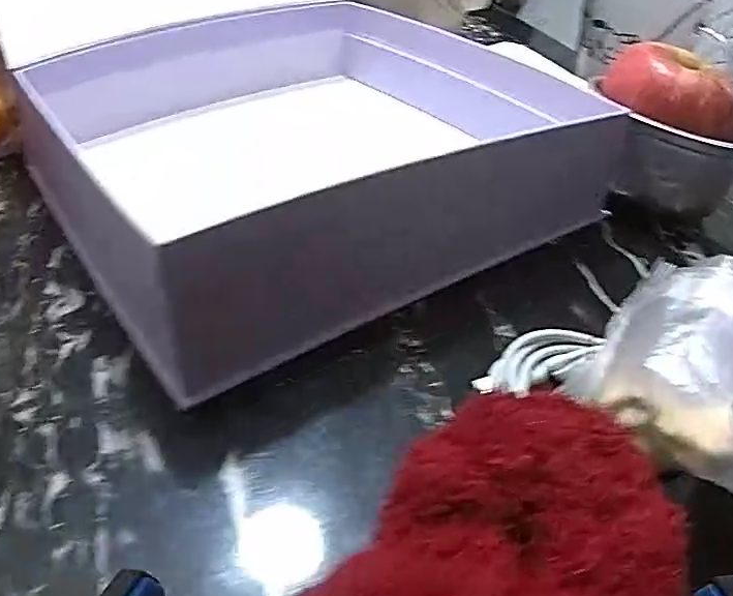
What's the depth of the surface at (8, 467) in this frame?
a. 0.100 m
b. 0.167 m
b
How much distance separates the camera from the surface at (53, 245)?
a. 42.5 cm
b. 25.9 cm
b
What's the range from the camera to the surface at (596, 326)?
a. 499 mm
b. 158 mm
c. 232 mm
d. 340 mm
c
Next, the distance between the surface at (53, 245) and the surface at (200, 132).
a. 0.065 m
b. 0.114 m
b
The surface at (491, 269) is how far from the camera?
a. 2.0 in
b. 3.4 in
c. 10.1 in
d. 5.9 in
c
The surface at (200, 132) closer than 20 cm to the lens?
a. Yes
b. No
b
